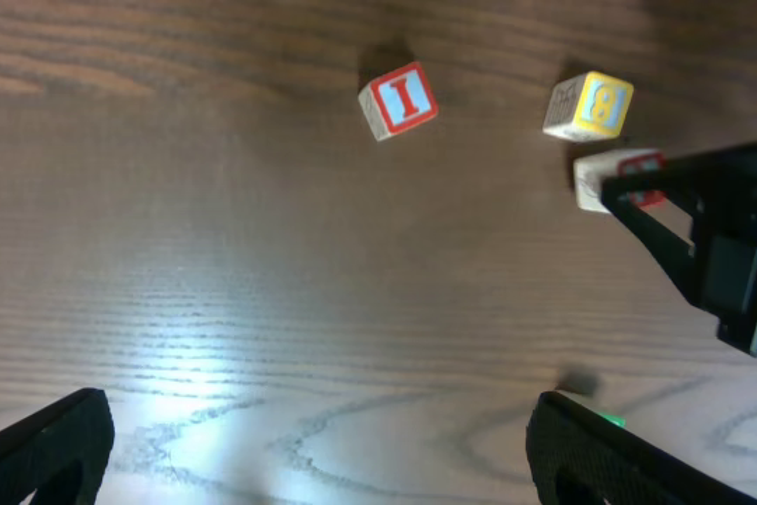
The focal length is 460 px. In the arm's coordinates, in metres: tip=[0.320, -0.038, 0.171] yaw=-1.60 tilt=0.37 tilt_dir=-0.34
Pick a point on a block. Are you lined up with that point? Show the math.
Block: at (398, 103)
Spot straight below the gripper: (278, 277)
Gap right in the picture ≈ 0.061 m
Gap up in the picture ≈ 0.097 m
Picture right, in the arm's axes = (cos(yaw), sin(yaw)) = (cos(-1.60), sin(-1.60)) = (-0.029, -1.000)
Picture up, in the arm's axes = (-sin(yaw), cos(yaw)) = (1.000, -0.029)
Move = gap right × picture right + gap up × picture up = 0.061 × (-0.029, -1.000) + 0.097 × (1.000, -0.029) = (0.095, -0.064) m
Target = tip + move = (0.320, -0.038) + (0.095, -0.064) = (0.415, -0.102) m
Length of the move = √(0.095² + (-0.064)²) = 0.115 m
Lined up (within 0.02 m)? 0.115 ≥ 0.02, so no
